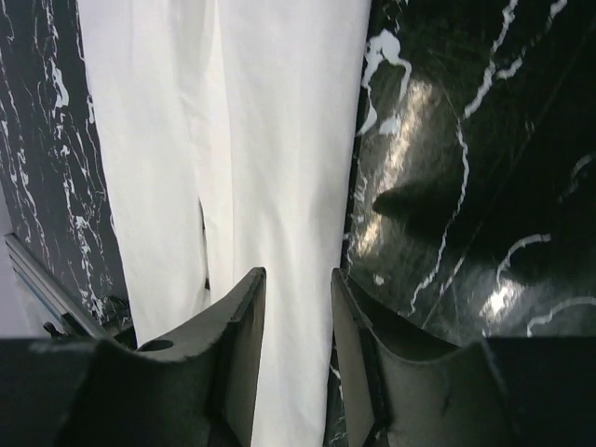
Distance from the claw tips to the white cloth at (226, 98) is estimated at 4.3 inches.
